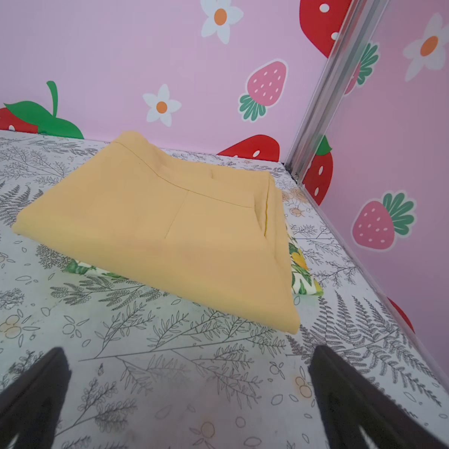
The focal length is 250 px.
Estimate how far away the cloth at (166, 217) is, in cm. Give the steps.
Real size ≈ 22.1 cm
Endpoints: (58, 183), (289, 256)
Size in pixels = √((289 - 58)² + (256 - 183)²) = 242 px
Depth = focal length · real size / size in pixels = 250 · 22.1 / 242 = 22.8 cm
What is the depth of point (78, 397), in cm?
16.3
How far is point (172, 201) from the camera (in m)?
0.27
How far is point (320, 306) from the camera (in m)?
0.25
